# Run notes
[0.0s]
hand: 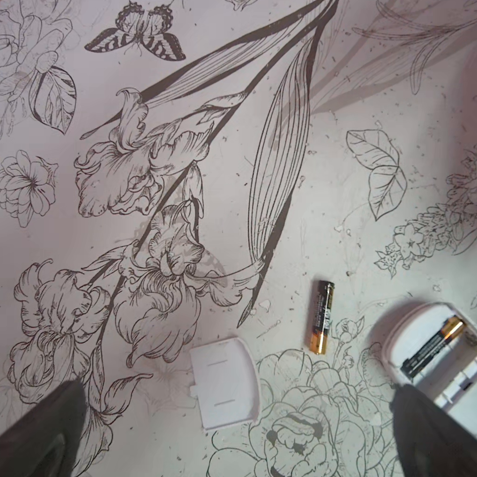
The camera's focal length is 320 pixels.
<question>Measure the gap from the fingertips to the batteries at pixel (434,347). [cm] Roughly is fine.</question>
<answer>16 cm</answer>
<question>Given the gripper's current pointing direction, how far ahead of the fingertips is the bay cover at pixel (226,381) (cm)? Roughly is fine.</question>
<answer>8 cm</answer>
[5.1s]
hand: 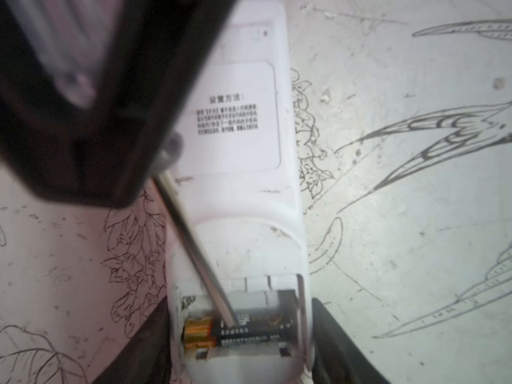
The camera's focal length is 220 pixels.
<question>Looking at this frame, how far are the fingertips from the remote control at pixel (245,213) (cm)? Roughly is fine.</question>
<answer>5 cm</answer>
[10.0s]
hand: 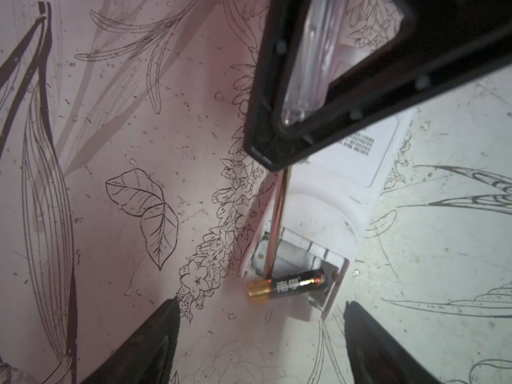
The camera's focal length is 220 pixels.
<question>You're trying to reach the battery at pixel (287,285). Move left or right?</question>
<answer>Right</answer>
